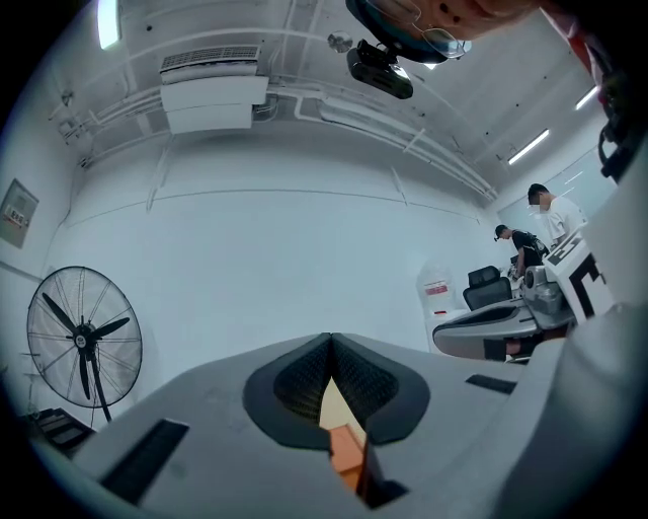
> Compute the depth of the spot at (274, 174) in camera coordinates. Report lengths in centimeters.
121.1
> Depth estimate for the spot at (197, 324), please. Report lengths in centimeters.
70.1
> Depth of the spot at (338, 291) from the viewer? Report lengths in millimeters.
1039
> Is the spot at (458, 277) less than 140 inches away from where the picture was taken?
Yes
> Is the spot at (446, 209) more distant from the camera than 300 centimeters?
No
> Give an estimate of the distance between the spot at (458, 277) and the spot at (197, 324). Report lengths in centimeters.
253.5
